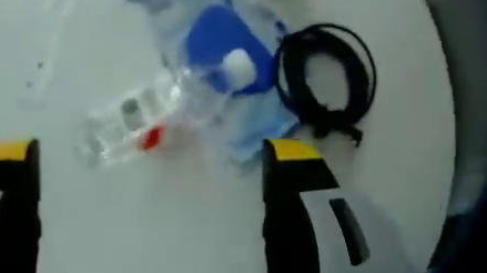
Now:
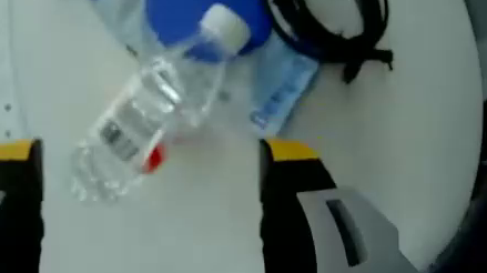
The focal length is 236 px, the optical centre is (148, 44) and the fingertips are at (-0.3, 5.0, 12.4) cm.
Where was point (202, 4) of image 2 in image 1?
[230, 46]
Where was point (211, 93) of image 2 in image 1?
[210, 114]
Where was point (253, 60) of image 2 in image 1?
[250, 101]
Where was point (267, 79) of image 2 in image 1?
[256, 118]
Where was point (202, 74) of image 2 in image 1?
[208, 97]
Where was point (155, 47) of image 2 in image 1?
[183, 64]
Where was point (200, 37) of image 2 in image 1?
[218, 69]
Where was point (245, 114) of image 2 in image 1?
[229, 139]
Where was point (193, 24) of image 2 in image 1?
[217, 58]
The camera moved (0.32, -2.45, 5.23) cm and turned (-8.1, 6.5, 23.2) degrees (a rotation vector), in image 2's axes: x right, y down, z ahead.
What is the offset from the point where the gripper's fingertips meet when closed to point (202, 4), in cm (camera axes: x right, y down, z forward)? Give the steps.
In image 1: (230, 46)
Lens distortion: too large to triangulate
Depth by eye ≈ 17.8 cm
Right of the camera ≈ 4.2 cm
Down from the camera ≈ -3.1 cm
From the fingertips = (right, down, depth) − fingertips = (4.2, -3.1, 17.8) − (-0.3, 5.0, 12.4) = (4.5, -8.1, 5.4) cm
Would closing now pinch that exact spot? no
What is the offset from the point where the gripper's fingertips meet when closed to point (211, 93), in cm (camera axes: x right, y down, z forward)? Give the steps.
In image 1: (210, 114)
Lens distortion: small
Without the rotation = (210, 114) rotated by (8.1, -6.5, -23.2) degrees = (196, 55)
Shift in y = 55 − 93 = -38 px
Pixels from centre = 55 − 44 = 11 px
Depth = (focal length × move down − pixels from centre × move ahead) / shift = (236 × (-2.45) − 11 × 5.23) / (-38) = (-578.2 − 57.53) / (-38) = -635.73 / (-38) = 16.7 cm
Right of the camera ≈ 4.6 cm
Down from the camera ≈ 3.6 cm
From the fingertips = (right, down, depth) − fingertips = (4.6, 3.6, 16.7) − (-0.3, 5.0, 12.4) = (4.9, -1.4, 4.3) cm
Would closing now pinch that exact spot? no
